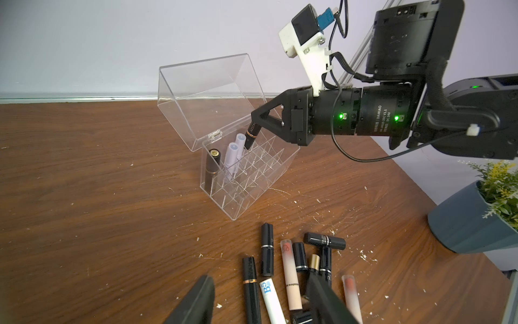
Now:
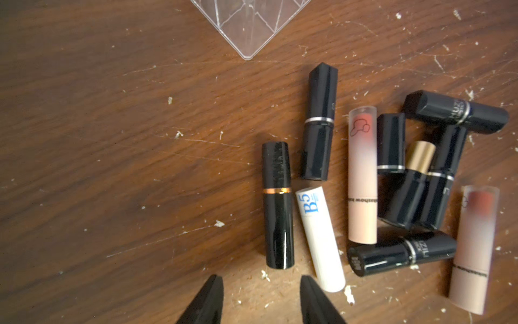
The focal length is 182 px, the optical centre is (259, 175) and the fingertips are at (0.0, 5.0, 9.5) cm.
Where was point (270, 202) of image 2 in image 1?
[247, 288]
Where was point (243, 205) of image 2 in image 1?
[232, 293]
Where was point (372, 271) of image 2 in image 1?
out of view
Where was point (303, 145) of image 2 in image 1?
[261, 258]
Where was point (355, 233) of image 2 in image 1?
[291, 304]
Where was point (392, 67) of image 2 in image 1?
[296, 221]
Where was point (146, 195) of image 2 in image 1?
[180, 290]
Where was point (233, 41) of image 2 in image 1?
[227, 213]
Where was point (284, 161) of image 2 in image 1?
[253, 265]
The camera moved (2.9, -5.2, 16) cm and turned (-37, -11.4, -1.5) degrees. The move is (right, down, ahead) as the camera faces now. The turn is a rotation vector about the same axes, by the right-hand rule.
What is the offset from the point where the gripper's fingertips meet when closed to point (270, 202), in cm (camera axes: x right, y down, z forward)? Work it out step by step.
Match in image 1: (247, 288)
Lens distortion: small, but non-square pixels can throw off triangulation
Depth by eye ≈ 12.2 cm
Right of the camera = (x − centre x) × depth ÷ focal length = (270 − 259) × 12.2 ÷ 182 = 0.7 cm
Down from the camera = (y − centre y) × depth ÷ focal length = (202 − 175) × 12.2 ÷ 182 = 1.8 cm
From the fingertips = (right, down, depth) − fingertips = (0.7, 1.8, 12.2) − (0.0, 5.0, 9.5) = (0.7, -3.2, 2.7) cm
Is that point where the fingertips would close? no
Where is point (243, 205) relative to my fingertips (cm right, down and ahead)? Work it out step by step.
Match in image 1: (232, 293)
Lens distortion: small, but non-square pixels can throw off triangulation
Depth by eye ≈ 13.7 cm
Right of the camera ≈ -1.2 cm
Down from the camera ≈ 2.1 cm
From the fingertips = (right, down, depth) − fingertips = (-1.2, 2.1, 13.7) − (0.0, 5.0, 9.5) = (-1.2, -2.9, 4.2) cm
Is that point where the fingertips would close? no
